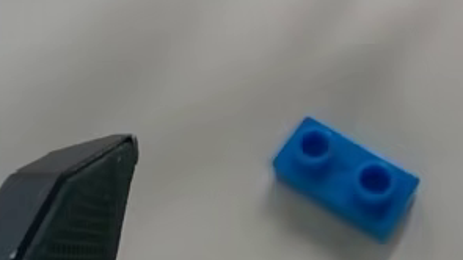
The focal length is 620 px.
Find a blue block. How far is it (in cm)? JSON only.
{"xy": [363, 188], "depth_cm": 14.1}
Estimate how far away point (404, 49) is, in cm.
17.3
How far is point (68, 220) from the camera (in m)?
0.073
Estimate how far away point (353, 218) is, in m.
0.145
